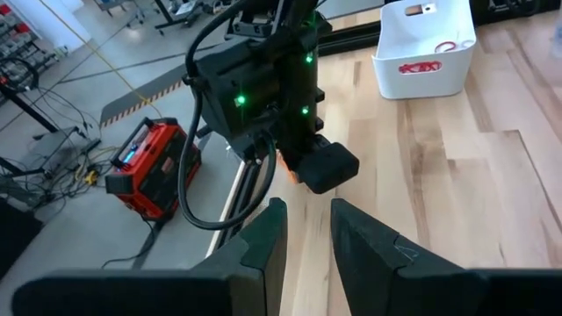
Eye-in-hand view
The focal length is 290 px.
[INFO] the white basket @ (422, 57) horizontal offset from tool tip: right 18.8 cm
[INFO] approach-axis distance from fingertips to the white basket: 33.4 cm
